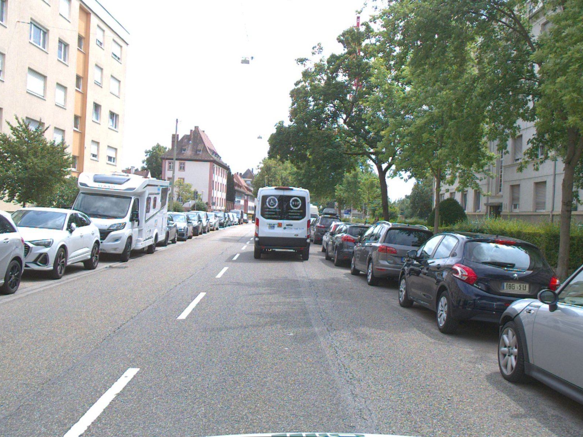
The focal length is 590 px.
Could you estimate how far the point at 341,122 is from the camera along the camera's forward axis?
1621 inches

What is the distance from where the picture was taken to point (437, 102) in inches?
986

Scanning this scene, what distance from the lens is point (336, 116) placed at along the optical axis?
3839cm

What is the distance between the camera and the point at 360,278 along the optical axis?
16.2 meters

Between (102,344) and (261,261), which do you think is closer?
(102,344)

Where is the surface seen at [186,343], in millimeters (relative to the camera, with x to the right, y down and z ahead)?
(-1268, 1435, 7087)

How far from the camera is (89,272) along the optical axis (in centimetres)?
1552

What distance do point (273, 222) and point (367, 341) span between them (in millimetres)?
12805

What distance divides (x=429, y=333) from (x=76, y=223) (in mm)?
9632

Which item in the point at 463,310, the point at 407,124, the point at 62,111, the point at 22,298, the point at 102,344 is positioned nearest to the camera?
the point at 102,344

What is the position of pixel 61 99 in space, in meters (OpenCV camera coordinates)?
(-15.24, -7.47, 38.77)

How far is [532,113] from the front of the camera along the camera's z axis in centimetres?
1429

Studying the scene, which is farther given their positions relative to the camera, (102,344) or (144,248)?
(144,248)

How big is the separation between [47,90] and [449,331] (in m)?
34.2

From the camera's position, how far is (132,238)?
63.9ft

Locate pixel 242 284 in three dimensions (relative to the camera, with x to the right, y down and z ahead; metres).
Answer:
(-1.12, 1.42, 13.28)

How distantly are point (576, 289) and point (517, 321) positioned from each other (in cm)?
91

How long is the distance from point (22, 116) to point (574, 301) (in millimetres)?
33987

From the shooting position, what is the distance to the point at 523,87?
1536 centimetres

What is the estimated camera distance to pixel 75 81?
4055cm

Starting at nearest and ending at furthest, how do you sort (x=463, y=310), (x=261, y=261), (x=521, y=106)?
(x=463, y=310) < (x=521, y=106) < (x=261, y=261)

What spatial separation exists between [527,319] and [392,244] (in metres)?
8.45

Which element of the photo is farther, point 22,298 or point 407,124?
point 407,124
